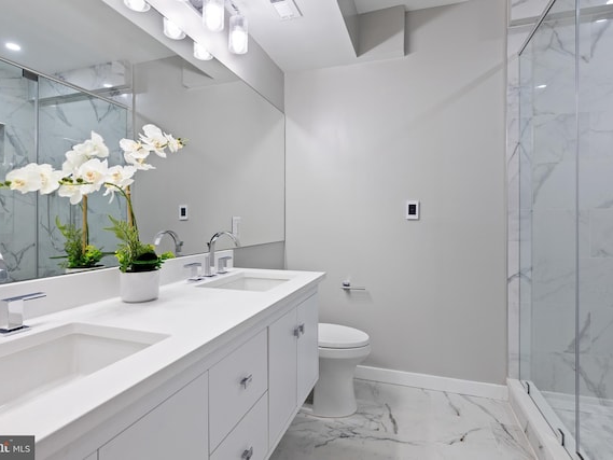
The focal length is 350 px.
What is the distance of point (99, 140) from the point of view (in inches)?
43.7

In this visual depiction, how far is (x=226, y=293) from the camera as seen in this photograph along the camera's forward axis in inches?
50.8

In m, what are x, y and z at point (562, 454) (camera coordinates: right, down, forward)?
(1.11, 0.97, 1.52)

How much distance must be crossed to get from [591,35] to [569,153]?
0.52m

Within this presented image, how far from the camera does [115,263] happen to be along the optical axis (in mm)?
1233

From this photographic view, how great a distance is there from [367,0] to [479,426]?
104 inches

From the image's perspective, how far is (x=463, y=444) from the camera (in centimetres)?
178

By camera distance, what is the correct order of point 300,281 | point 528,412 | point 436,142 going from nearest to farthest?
point 300,281 < point 528,412 < point 436,142

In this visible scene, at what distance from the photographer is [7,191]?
2.94 feet

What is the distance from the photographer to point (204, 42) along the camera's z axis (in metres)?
1.69

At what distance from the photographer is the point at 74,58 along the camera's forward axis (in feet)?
3.55

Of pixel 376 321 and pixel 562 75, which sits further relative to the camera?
pixel 376 321

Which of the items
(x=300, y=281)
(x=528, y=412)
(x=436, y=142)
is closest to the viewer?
(x=300, y=281)

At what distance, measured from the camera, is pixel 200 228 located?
1.74 m

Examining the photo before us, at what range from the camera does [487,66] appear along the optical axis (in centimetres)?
224

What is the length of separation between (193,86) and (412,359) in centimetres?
214

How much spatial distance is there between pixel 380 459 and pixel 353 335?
63 cm

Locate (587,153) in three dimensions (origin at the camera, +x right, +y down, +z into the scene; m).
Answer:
(1.29, -0.35, 1.61)

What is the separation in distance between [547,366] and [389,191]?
4.44 ft

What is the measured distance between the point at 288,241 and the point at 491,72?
178 centimetres

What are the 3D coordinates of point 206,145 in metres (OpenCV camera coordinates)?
(-0.52, -0.43, 1.80)

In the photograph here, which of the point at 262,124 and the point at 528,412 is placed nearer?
the point at 528,412

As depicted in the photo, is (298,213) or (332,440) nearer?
(332,440)
